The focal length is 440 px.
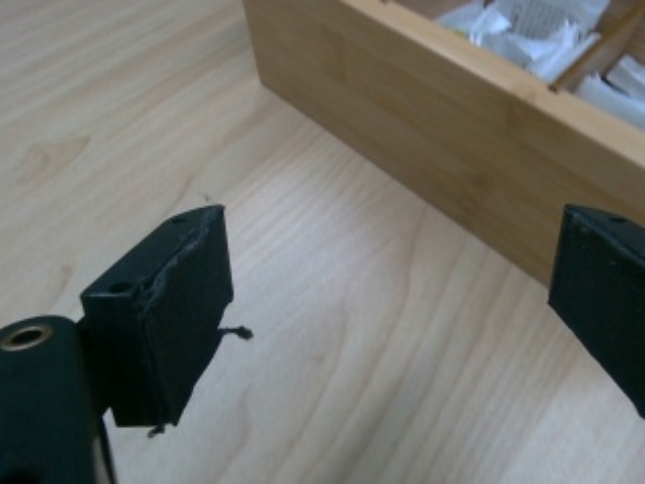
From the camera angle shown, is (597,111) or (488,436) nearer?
(597,111)

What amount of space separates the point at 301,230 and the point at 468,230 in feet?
0.24

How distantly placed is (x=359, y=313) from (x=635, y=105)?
0.12 m

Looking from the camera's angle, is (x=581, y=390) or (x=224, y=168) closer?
(x=581, y=390)

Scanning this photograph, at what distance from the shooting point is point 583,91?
0.13 metres

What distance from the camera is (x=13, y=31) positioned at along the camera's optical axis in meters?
0.29

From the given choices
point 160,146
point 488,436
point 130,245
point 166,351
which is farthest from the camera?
point 160,146

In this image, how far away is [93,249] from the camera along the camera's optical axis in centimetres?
19.9

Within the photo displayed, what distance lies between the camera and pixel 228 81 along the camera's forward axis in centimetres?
25.4

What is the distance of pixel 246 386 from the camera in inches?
6.39

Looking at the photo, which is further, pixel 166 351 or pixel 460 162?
pixel 460 162

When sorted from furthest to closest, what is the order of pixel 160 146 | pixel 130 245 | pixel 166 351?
pixel 160 146
pixel 130 245
pixel 166 351

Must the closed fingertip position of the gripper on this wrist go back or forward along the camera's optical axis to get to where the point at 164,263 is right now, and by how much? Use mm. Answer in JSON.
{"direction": "back", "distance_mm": 33}

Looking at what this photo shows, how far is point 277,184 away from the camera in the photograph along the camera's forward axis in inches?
8.33

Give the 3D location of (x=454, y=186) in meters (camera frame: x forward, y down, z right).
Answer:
(0.178, -0.023, 0.055)

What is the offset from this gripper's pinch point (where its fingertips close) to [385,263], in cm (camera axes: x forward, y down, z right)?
(7.5, 0.7, 0.7)

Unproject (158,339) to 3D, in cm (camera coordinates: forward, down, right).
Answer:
(7.3, 1.6, -2.6)

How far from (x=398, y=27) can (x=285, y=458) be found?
0.15m

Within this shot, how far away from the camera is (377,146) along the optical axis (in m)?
0.20

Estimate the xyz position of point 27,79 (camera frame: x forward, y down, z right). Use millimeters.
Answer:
(264, -93, -167)

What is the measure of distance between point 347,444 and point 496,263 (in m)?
0.10

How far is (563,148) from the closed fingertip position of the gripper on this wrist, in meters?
0.06

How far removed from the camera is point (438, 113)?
6.25 inches

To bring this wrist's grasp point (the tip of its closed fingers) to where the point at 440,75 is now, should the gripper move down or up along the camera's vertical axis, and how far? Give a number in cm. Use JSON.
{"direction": "up", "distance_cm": 5.9}

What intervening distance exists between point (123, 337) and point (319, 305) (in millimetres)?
111

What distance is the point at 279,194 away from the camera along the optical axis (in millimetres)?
208

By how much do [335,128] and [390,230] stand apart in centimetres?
6.3
